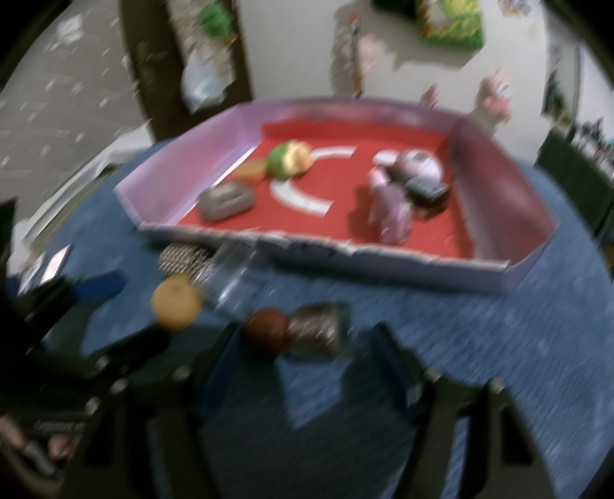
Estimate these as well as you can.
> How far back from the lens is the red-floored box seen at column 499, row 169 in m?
0.135 metres.
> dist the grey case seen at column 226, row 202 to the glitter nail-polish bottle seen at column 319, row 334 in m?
0.137 metres.
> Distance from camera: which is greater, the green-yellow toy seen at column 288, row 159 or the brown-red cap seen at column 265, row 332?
The green-yellow toy.
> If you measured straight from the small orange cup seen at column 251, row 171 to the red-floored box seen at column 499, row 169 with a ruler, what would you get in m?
0.237 metres.
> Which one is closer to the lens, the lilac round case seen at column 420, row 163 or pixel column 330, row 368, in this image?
Pixel column 330, row 368.
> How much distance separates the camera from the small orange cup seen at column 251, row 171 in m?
0.226 metres.
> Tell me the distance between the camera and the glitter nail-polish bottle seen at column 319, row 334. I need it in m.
0.102 metres.
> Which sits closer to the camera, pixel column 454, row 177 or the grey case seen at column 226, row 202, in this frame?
The grey case seen at column 226, row 202.
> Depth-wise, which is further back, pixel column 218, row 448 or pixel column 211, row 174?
Pixel column 211, row 174.
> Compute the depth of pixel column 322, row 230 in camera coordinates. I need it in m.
0.178 metres.
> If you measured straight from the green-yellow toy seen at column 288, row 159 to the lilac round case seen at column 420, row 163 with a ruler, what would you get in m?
0.129 metres.
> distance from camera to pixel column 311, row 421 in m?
0.097 metres.
